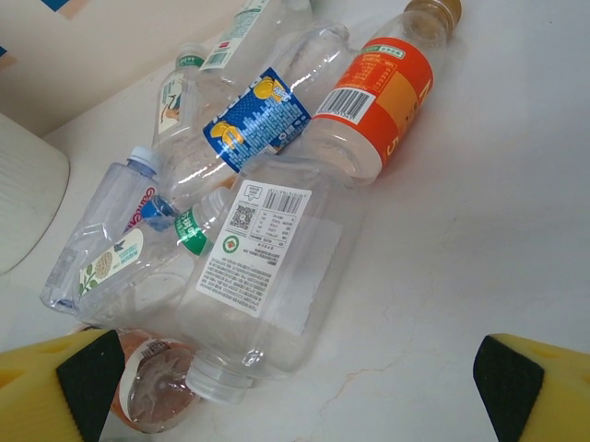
- Say the depth of the orange-label bottle at pixel (382, 91). Answer in cm.
- about 22 centimeters
- What is the depth value of the white printed label at pixel (253, 243)? Answer in cm.
- about 24 centimeters
- I'd like the real length of the white printed label at pixel (253, 243), please. Answer in cm.
- about 8 centimeters
